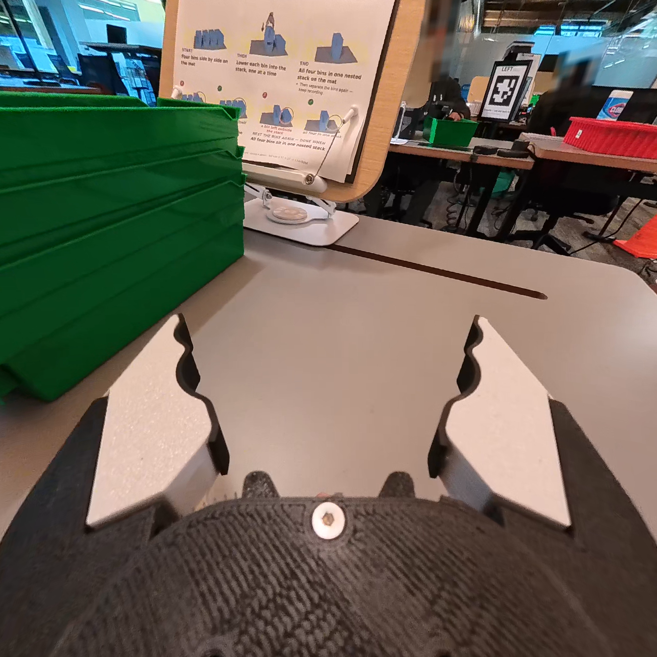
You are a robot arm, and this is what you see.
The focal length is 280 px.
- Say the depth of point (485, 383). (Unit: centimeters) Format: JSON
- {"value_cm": 8.4}
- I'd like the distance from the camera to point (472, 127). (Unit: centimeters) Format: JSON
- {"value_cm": 134.4}
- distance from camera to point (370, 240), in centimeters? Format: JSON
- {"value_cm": 46.6}
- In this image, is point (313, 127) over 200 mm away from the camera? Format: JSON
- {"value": true}
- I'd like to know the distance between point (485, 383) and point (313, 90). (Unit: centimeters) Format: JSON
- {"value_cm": 39.1}
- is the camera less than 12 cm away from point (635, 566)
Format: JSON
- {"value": true}
